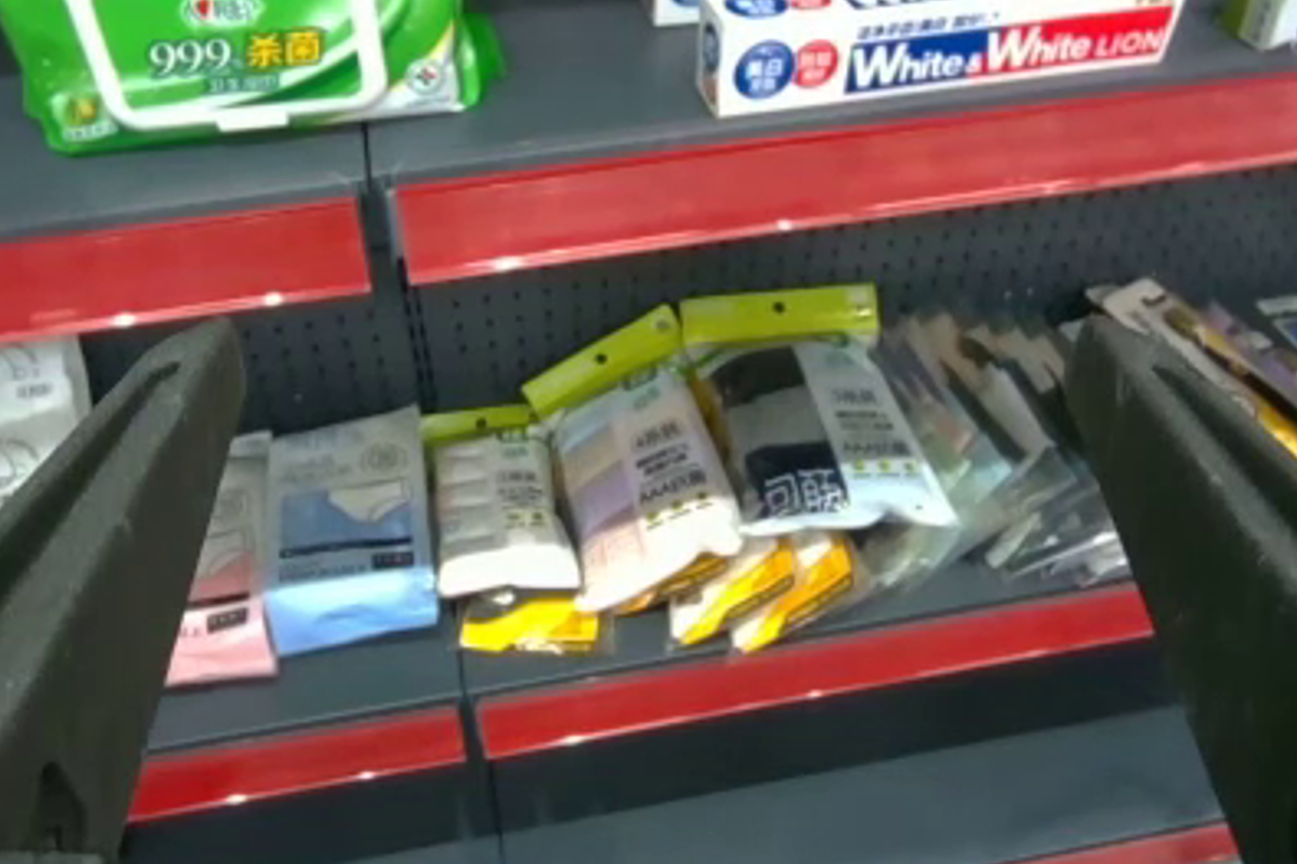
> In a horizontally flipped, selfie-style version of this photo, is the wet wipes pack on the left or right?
right
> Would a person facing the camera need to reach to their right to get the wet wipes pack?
yes
